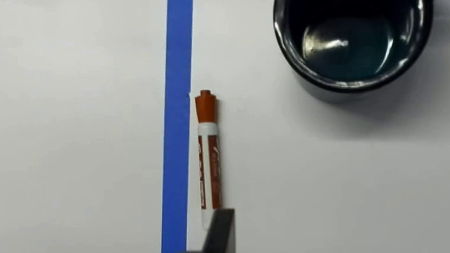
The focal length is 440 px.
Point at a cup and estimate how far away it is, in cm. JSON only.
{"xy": [351, 3], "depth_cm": 35.2}
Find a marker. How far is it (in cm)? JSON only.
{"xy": [206, 99], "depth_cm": 38.2}
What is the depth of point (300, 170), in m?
0.382
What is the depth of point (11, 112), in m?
0.414
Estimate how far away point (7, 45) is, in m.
0.412
